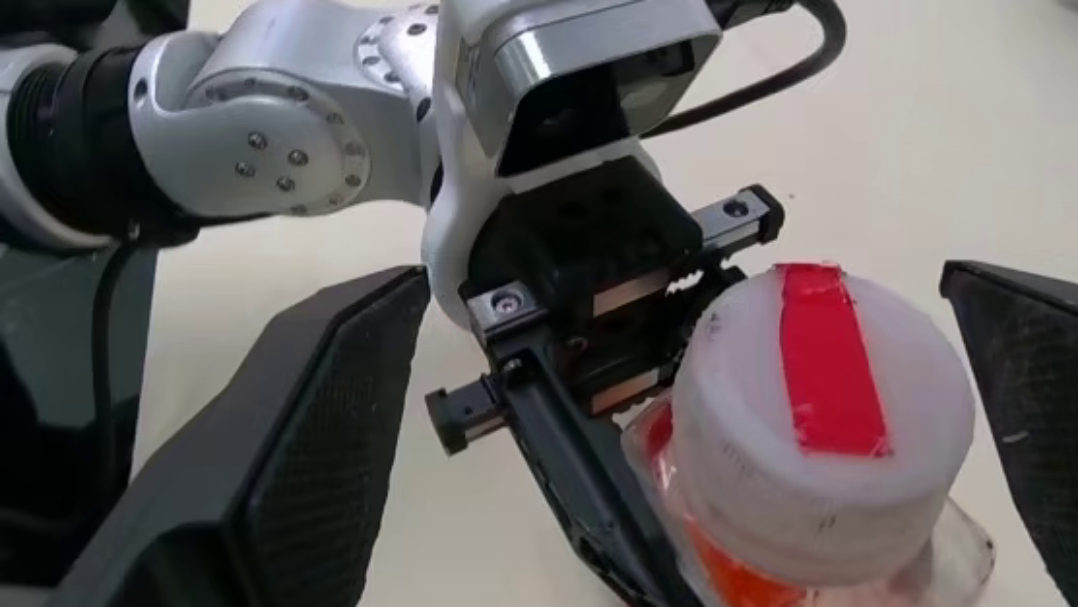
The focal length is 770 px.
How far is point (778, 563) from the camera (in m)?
0.102
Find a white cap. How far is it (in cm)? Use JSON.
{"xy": [817, 503], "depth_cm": 9.2}
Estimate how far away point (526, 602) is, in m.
0.266
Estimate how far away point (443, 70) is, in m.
0.151
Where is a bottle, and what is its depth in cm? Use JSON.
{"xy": [799, 458], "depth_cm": 9.3}
